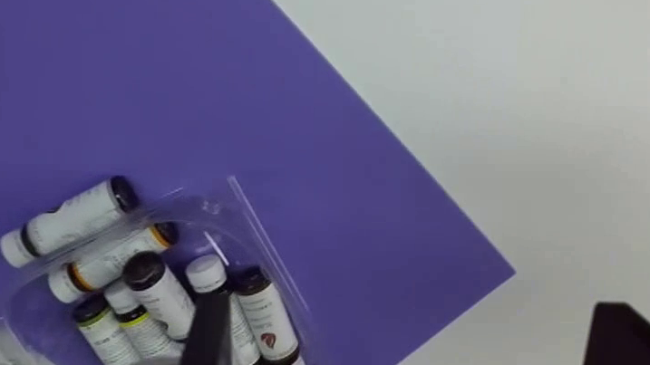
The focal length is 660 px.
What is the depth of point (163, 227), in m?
0.378
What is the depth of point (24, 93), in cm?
35.6
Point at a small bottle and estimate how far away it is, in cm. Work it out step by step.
Pixel: (92, 208)
Edge pixels: (3, 255), (133, 191)
Size in the image = sqrt((133 - 3)**2 + (255 - 191)**2) = 145 px
Real size ~ 8.3 cm
Distance from the camera = focal length * real size / size in the image = 660 * 8.3 / 145 = 37.8 cm
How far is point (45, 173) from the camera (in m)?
0.377
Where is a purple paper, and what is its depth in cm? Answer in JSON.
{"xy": [125, 65], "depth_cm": 35.1}
